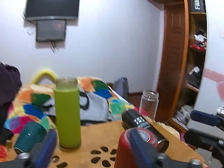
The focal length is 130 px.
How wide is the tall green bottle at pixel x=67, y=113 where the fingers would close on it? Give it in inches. 2.4 inches
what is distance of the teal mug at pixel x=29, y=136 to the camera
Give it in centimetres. 27.0 centimetres
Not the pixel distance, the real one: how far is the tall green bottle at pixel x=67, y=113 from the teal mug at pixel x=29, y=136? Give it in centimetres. 11.2 centimetres
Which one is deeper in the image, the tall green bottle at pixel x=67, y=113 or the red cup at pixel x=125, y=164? The tall green bottle
